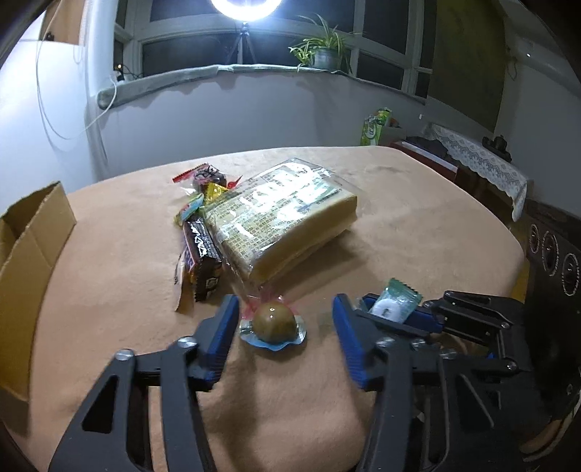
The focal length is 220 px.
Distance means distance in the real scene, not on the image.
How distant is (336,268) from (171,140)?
28.72 inches

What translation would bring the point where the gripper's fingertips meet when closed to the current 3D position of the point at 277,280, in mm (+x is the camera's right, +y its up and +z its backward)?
(-6, 6, -35)

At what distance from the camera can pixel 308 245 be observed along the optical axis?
0.161 metres

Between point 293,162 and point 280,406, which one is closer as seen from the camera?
point 280,406

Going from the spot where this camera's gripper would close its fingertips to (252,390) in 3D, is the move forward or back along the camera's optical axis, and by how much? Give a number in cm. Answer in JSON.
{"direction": "back", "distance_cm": 2.7}

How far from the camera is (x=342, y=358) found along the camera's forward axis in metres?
0.121

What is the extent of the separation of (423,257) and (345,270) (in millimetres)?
92

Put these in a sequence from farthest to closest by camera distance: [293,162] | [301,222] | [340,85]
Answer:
1. [340,85]
2. [293,162]
3. [301,222]

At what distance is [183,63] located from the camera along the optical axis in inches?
37.83

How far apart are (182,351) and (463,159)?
139.0cm

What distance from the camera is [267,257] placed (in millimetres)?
142

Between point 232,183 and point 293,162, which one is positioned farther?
point 232,183

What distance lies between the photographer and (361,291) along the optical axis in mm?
162

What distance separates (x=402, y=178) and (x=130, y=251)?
1.346ft

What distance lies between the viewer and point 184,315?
0.136 meters

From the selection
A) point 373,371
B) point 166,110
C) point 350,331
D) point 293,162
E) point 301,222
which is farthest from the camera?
point 166,110

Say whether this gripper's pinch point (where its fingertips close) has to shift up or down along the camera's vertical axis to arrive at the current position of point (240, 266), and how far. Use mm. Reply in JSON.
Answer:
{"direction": "up", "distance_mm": 19}

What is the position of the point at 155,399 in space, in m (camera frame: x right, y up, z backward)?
(-0.075, -0.091, -0.088)

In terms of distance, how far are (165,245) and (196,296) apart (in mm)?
74

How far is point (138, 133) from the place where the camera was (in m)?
0.567

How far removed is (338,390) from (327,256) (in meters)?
0.112

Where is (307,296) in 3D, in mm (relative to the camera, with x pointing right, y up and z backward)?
(15, -39, -158)

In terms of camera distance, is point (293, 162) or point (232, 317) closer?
point (232, 317)

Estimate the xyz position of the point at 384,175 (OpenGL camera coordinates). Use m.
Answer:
(0.169, 0.114, -0.346)

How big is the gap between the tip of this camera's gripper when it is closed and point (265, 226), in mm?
53

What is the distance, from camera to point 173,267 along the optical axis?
0.553 ft

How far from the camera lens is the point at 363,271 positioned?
7.05 inches
